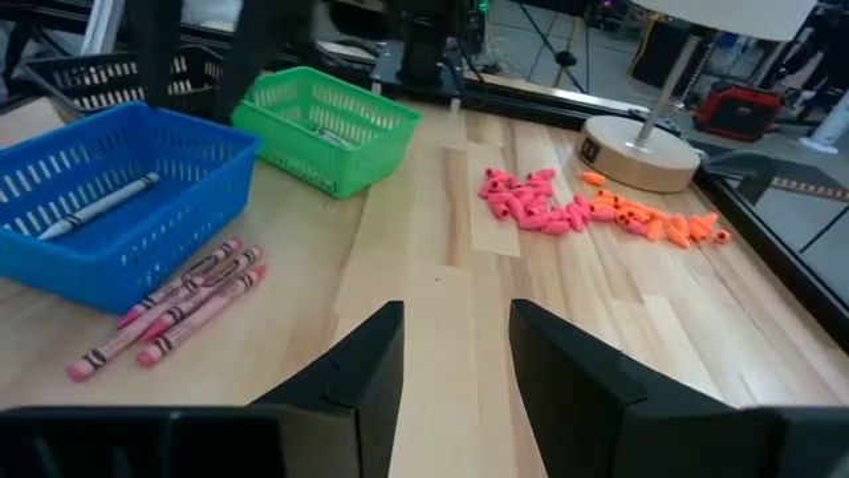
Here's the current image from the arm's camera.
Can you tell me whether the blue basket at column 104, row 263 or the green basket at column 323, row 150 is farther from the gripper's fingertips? green basket
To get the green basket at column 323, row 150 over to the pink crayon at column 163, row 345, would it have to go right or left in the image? left
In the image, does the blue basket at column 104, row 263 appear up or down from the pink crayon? up
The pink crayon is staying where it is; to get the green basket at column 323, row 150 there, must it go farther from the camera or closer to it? closer
